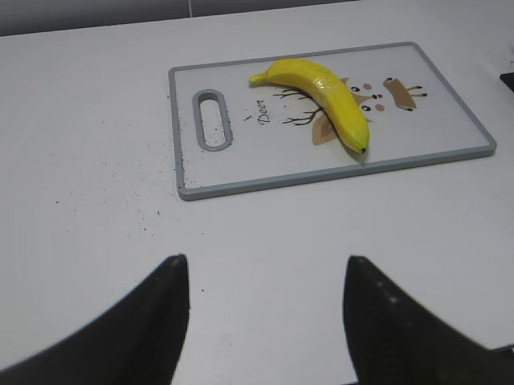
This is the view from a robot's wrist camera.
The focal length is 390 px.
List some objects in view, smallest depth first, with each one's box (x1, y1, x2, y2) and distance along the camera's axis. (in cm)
yellow banana: [249, 59, 369, 153], 46.4 cm
white cutting board: [169, 43, 496, 200], 47.2 cm

